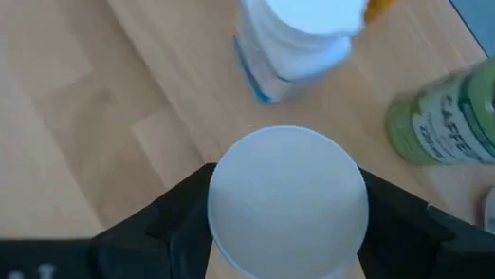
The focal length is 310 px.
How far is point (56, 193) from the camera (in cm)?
20.5
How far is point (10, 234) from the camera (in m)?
0.198
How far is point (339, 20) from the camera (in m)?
0.106
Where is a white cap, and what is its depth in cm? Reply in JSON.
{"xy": [287, 205], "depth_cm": 8.6}
